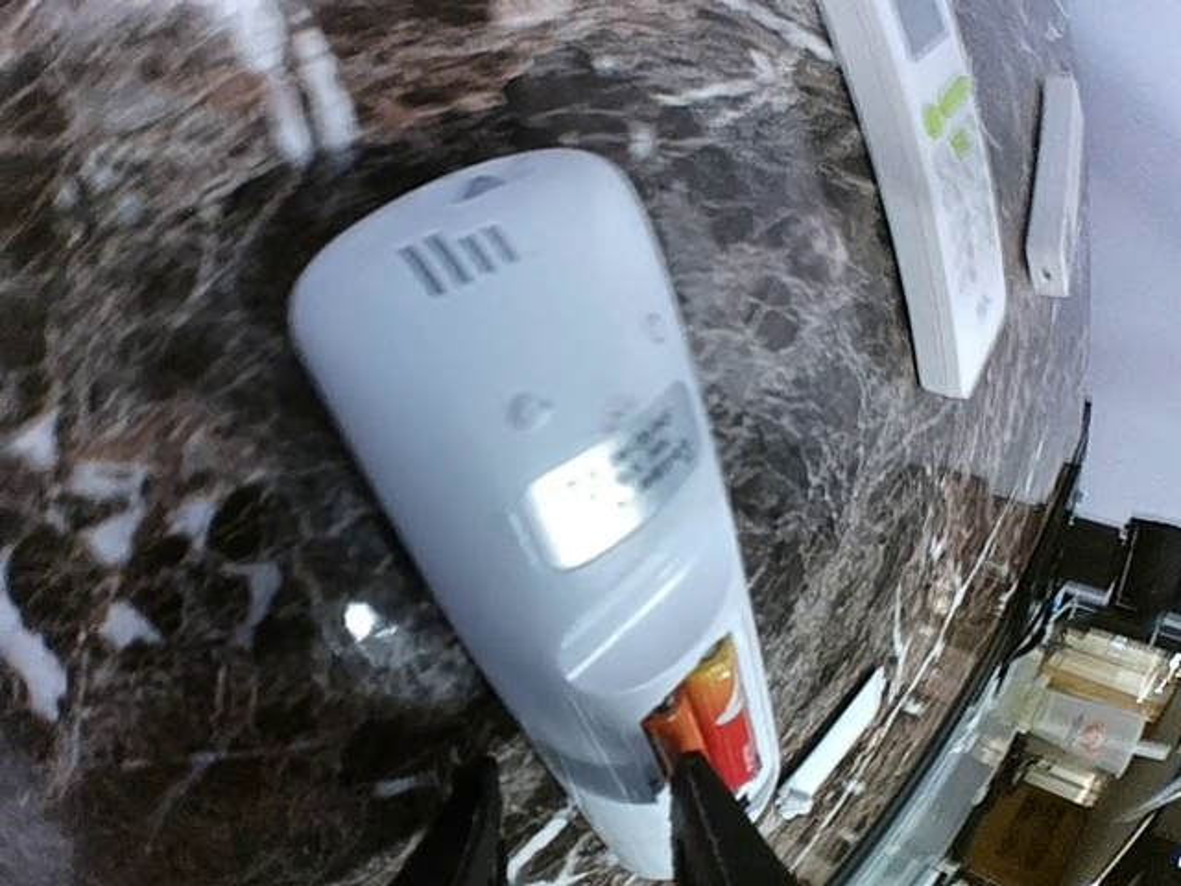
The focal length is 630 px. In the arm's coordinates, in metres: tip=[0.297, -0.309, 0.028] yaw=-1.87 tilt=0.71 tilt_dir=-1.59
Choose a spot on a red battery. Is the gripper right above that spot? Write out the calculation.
Red battery: pixel (715, 693)
Spot straight below the gripper: (589, 780)
Error right in the picture ≈ 0.019 m
Error up in the picture ≈ 0.013 m
Picture right, in the arm's axes = (cos(yaw), sin(yaw)) = (cos(-1.87), sin(-1.87)) = (-0.295, -0.956)
Picture up, in the arm's axes = (-sin(yaw), cos(yaw)) = (0.956, -0.295)
Move = error right × picture right + error up × picture up = 0.019 × (-0.295, -0.956) + 0.013 × (0.956, -0.295) = (0.007, -0.022) m
Target = tip + move = (0.297, -0.309) + (0.007, -0.022) = (0.304, -0.331) m
Length of the move = √(0.007² + (-0.022)²) = 0.023 m
Lined up (within 0.02 m)? 0.023 ≥ 0.02, so no
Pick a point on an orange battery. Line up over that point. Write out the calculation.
Orange battery: pixel (670, 728)
Spot straight below the gripper: (589, 780)
Error right in the picture ≈ 0.010 m
Error up in the picture ≈ 0.011 m
Picture right, in the arm's axes = (cos(yaw), sin(yaw)) = (cos(-1.87), sin(-1.87)) = (-0.295, -0.956)
Picture up, in the arm's axes = (-sin(yaw), cos(yaw)) = (0.956, -0.295)
Move = error right × picture right + error up × picture up = 0.010 × (-0.295, -0.956) + 0.011 × (0.956, -0.295) = (0.008, -0.013) m
Target = tip + move = (0.297, -0.309) + (0.008, -0.013) = (0.305, -0.322) m
Length of the move = √(0.008² + (-0.013)²) = 0.015 m
Lined up to begin with (within 0.02 m)? 0.015 < 0.02, so yes
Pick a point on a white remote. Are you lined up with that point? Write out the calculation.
White remote: pixel (899, 47)
Spot straight below the gripper: (589, 780)
Error right in the picture ≈ 0.087 m
Error up in the picture ≈ 0.134 m
Picture right, in the arm's axes = (cos(yaw), sin(yaw)) = (cos(-1.87), sin(-1.87)) = (-0.295, -0.956)
Picture up, in the arm's axes = (-sin(yaw), cos(yaw)) = (0.956, -0.295)
Move = error right × picture right + error up × picture up = 0.087 × (-0.295, -0.956) + 0.134 × (0.956, -0.295) = (0.102, -0.123) m
Target = tip + move = (0.297, -0.309) + (0.102, -0.123) = (0.399, -0.432) m
Length of the move = √(0.102² + (-0.123)²) = 0.160 m
Lined up (within 0.02 m)? 0.160 ≥ 0.02, so no
